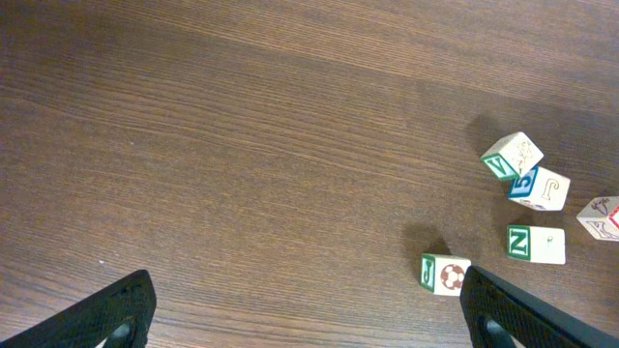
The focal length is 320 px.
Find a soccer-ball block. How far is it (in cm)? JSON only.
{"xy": [443, 267], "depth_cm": 25.9}
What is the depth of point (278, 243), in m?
0.28
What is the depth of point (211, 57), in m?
0.31
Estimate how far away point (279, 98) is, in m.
0.30
